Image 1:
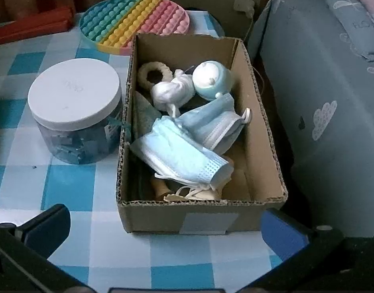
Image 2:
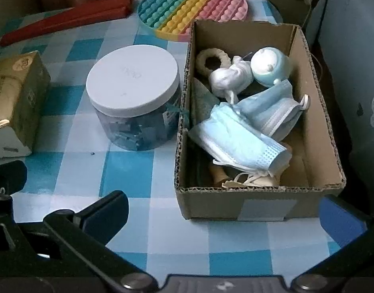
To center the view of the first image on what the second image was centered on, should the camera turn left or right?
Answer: left
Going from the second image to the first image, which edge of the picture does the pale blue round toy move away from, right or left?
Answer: right
